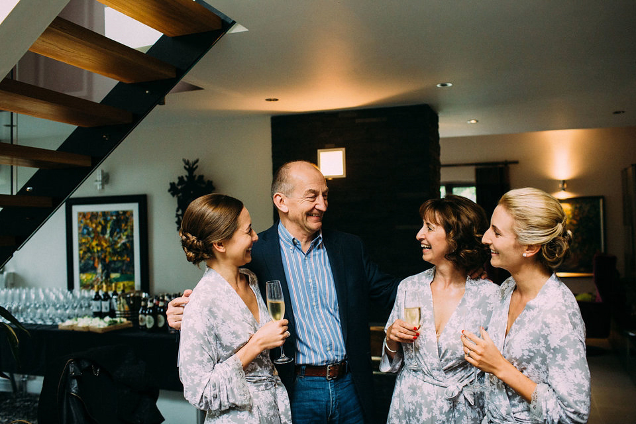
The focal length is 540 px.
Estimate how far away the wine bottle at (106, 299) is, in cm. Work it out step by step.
Edge pixels: (105, 285), (105, 316)
Real size ≈ 30.8 cm
Size in the image = 316 − 285 = 31 px
Distance from the camera = focal length × real size ÷ size in the image = 540 × 30.8 ÷ 31 = 536.5 cm
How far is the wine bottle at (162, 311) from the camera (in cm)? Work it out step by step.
Edge pixels: (162, 296), (162, 330)
Real size ≈ 28.7 cm
Size in the image = 330 − 296 = 34 px
Distance from the camera = focal length × real size ÷ size in the image = 540 × 28.7 ÷ 34 = 455.8 cm
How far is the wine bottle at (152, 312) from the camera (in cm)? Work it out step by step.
Edge pixels: (152, 298), (151, 329)
Real size ≈ 25.7 cm
Size in the image = √((152 − 151)² + (329 − 298)²) = 31 px
Distance from the camera = focal length × real size ÷ size in the image = 540 × 25.7 ÷ 31 = 447.7 cm
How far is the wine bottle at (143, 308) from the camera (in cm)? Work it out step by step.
Edge pixels: (144, 293), (141, 328)
Real size ≈ 30.7 cm
Size in the image = √((144 − 141)² + (328 − 293)²) = 35 px
Distance from the camera = focal length × real size ÷ size in the image = 540 × 30.7 ÷ 35 = 473.7 cm
